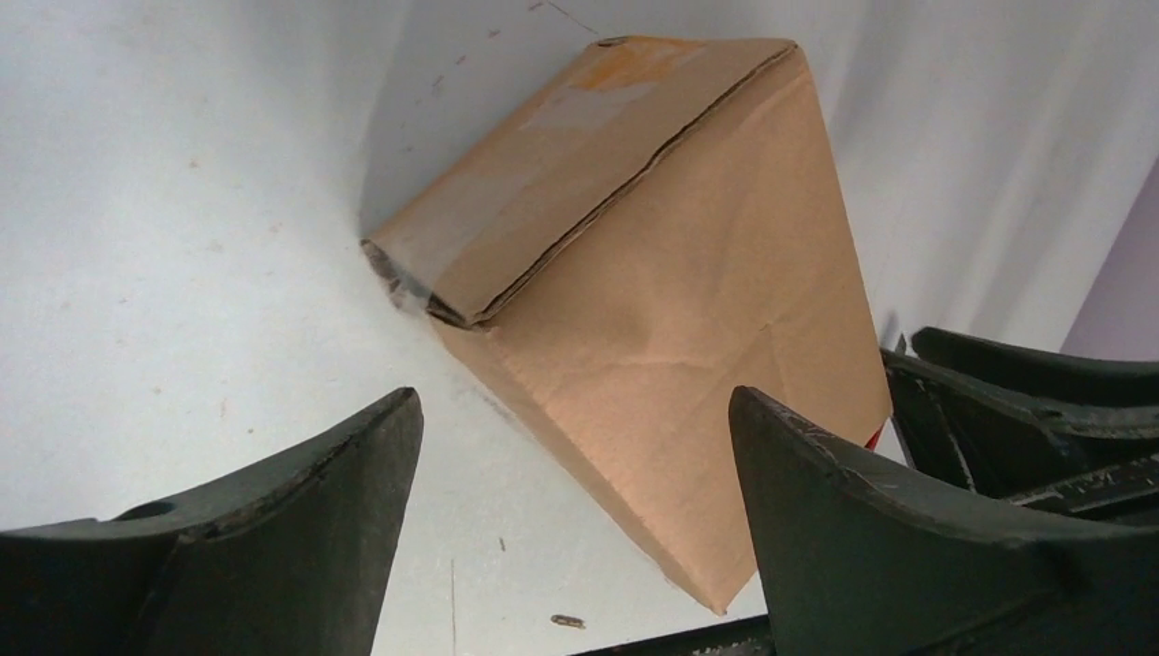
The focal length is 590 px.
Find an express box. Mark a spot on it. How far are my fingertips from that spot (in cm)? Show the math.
Where the fingertips would meet: pixel (574, 399), depth ≈ 14.9 cm
Express box: pixel (658, 258), depth ≈ 14.9 cm
Ahead = object depth - fingertip depth = 14.9 - 14.9 = 0.0 cm
Right of the fingertips ≈ 2.1 cm
Down from the fingertips ≈ -3.6 cm
Distance = √(ahead² + right² + down²) = √(0.0² + 2.1² + (-3.6)²) = 4.2 cm
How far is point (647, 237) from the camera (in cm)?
14.5
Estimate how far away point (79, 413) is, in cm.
17.5
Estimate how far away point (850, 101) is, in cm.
32.3
